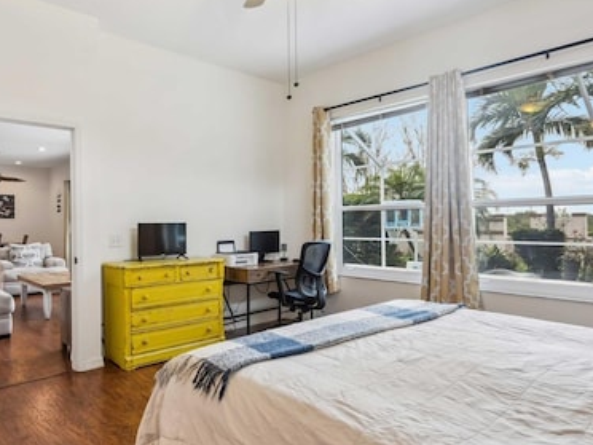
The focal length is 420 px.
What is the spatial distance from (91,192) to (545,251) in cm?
364

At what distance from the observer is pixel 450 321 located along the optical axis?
8.04 feet

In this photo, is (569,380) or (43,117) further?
(43,117)

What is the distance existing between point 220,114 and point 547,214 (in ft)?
9.94

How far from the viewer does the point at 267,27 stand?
3.65 metres

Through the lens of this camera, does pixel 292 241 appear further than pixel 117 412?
Yes

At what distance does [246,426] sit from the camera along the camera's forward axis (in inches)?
51.9

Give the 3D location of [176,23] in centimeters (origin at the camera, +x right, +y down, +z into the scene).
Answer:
(-102, -166, 338)

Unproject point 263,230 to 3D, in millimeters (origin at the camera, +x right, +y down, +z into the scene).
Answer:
(-431, 92, 4935)

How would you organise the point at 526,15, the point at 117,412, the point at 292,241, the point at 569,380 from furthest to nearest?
the point at 292,241
the point at 526,15
the point at 117,412
the point at 569,380

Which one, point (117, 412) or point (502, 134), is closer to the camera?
point (117, 412)

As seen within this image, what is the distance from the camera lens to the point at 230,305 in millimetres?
4529

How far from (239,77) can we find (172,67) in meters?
0.91

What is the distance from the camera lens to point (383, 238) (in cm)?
450

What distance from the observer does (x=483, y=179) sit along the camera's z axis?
153 inches

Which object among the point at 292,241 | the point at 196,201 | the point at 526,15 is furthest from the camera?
the point at 292,241

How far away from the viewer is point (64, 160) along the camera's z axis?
316 inches

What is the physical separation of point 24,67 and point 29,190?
698 cm

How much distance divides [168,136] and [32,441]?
279 centimetres

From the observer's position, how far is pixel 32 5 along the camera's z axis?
2.86 meters

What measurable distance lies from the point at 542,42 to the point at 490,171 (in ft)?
3.23

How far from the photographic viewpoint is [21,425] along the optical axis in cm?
221

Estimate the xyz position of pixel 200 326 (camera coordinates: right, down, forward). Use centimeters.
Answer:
(-91, 95, 374)
